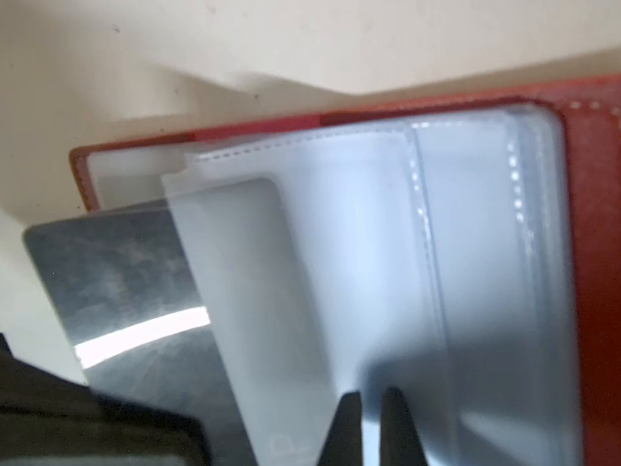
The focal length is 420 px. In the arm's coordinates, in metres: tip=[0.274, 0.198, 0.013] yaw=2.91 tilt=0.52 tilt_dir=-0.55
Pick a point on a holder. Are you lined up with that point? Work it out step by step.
Holder: at (608, 266)
Where the gripper would land: (382, 396)
Error right in the image: about 0.040 m
Error up in the image: about 0.044 m
Image right, in the arm's axes = (cos(yaw), sin(yaw)) = (cos(2.91), sin(2.91)) = (-0.973, 0.230)
Image up, in the arm's axes = (-sin(yaw), cos(yaw)) = (-0.230, -0.973)
Move = error right * image right + error up * image up = 0.040 * (-0.973, 0.230) + 0.044 * (-0.230, -0.973) = (-0.049, -0.034) m
Target = tip + move = (0.274, 0.198) + (-0.049, -0.034) = (0.225, 0.164) m
Length of the move = sqrt((-0.049)^2 + (-0.034)^2) = 0.060 m
Lined up (within 0.02 m)? 0.060 >= 0.02, so no
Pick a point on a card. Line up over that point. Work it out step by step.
Card: at (118, 279)
Where the gripper would land: (382, 396)
Error right in the image: about -0.061 m
Error up in the image: about 0.024 m
Image right, in the arm's axes = (cos(yaw), sin(yaw)) = (cos(2.91), sin(2.91)) = (-0.973, 0.230)
Image up, in the arm's axes = (-sin(yaw), cos(yaw)) = (-0.230, -0.973)
Move = error right * image right + error up * image up = -0.061 * (-0.973, 0.230) + 0.024 * (-0.230, -0.973) = (0.054, -0.037) m
Target = tip + move = (0.274, 0.198) + (0.054, -0.037) = (0.328, 0.161) m
Length of the move = sqrt(0.054^2 + (-0.037)^2) = 0.065 m
Lined up before moving (within 0.02 m)? 0.065 >= 0.02, so no
